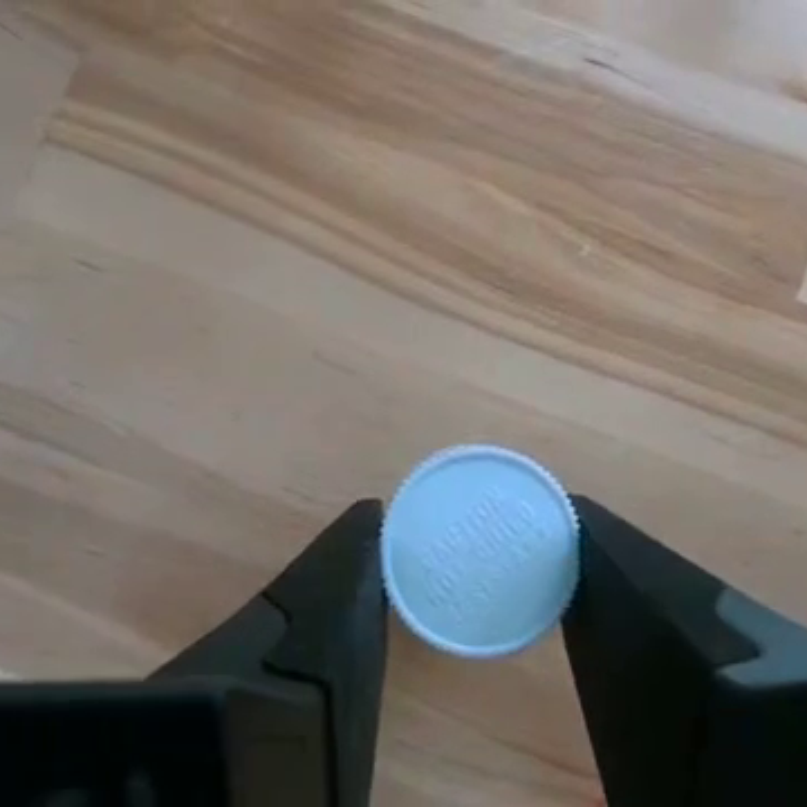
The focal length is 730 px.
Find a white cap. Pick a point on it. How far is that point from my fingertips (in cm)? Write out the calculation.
Where the fingertips would meet: pixel (477, 526), depth ~ 10.9 cm
White cap: pixel (478, 525), depth ~ 9.0 cm
Ahead = object depth - fingertip depth = 9.0 - 10.9 = -1.9 cm
Right of the fingertips ~ -0.2 cm
Down from the fingertips ~ -0.3 cm
Total distance = sqrt(ahead**2 + right**2 + down**2) = sqrt((-1.9)**2 + (-0.2)**2 + (-0.3)**2) = 1.9 cm
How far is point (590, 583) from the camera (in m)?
0.085
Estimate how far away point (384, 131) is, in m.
0.167
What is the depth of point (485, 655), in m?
0.088
